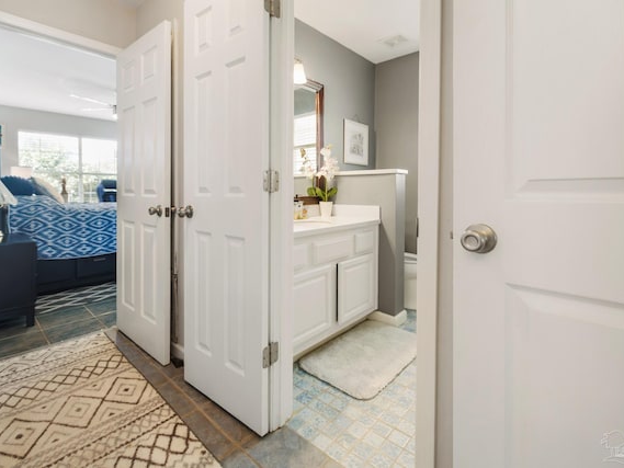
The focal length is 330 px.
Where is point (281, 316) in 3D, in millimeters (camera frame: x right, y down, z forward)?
(-137, 364, 1461)

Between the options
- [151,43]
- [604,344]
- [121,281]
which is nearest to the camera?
[604,344]

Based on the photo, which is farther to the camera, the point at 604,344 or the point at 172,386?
the point at 172,386

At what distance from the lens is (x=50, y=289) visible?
3449 mm

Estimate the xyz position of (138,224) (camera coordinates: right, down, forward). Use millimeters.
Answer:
(-1173, -67, 2230)

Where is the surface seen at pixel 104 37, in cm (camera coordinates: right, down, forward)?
(-145, -138, 231)

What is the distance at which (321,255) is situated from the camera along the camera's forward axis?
6.79 ft

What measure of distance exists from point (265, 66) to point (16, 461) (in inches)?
72.2

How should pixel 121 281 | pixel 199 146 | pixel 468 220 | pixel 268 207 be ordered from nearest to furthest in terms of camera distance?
pixel 468 220 → pixel 268 207 → pixel 199 146 → pixel 121 281

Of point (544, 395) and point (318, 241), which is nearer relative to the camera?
point (544, 395)

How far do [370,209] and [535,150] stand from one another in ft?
6.72

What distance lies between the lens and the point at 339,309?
224 centimetres

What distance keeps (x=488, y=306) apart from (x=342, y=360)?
1.47 meters

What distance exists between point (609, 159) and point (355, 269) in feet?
6.15

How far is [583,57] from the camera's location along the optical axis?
0.63 metres

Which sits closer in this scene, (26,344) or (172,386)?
(172,386)

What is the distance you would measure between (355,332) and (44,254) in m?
3.25

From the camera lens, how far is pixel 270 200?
141 centimetres

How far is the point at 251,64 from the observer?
1.36 meters

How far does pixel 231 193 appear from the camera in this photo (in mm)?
1502

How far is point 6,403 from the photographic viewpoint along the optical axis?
5.37ft

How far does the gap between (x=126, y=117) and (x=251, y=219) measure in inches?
61.8

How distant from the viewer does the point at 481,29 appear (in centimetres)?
75
